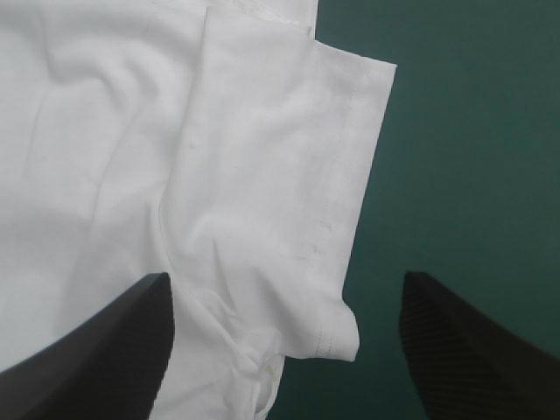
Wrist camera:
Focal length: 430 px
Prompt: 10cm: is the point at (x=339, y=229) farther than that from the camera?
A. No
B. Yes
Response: B

